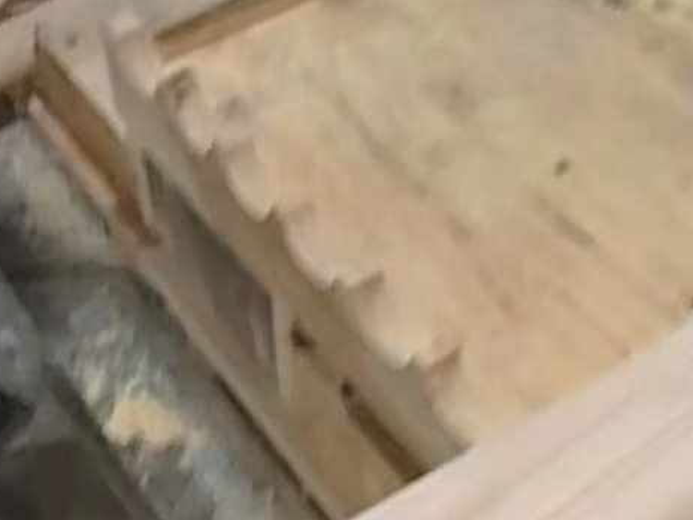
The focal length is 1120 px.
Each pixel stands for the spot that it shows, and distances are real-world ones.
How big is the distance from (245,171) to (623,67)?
9.27 inches

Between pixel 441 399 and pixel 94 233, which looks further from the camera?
pixel 94 233

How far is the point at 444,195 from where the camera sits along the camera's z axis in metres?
0.567

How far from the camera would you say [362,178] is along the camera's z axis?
0.573m

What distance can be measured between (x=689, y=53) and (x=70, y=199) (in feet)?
1.455

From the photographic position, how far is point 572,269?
1.772ft

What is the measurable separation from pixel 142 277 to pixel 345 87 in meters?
0.235

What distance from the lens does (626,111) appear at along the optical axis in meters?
0.603

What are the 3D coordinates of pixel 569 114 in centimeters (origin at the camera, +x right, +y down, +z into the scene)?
(12.2, -7.9, 60.3)

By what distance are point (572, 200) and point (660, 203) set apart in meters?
0.044

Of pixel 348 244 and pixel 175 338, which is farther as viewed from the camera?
pixel 175 338

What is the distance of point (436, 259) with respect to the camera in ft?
1.786

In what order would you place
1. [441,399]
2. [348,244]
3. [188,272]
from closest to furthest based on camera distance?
[441,399]
[348,244]
[188,272]

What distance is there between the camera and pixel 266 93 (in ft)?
2.020

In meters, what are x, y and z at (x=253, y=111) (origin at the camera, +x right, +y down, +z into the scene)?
(-0.050, -0.081, 0.606)

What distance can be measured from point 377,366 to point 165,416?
274 millimetres

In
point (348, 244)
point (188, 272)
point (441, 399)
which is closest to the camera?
point (441, 399)

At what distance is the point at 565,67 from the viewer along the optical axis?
0.626 m

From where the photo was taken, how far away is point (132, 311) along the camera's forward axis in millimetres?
764

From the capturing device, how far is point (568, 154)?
1.918ft

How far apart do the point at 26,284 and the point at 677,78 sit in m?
0.453

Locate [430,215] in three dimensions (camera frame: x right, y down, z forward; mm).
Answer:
(42, -22, 560)
